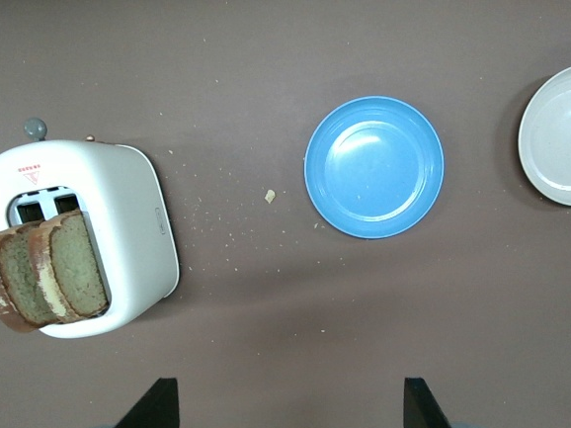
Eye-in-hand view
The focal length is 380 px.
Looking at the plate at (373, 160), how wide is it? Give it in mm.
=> 198 mm
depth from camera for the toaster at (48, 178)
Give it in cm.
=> 40.4 cm
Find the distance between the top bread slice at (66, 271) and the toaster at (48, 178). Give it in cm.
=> 10.9 cm
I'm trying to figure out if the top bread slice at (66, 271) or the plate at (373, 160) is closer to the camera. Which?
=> the top bread slice
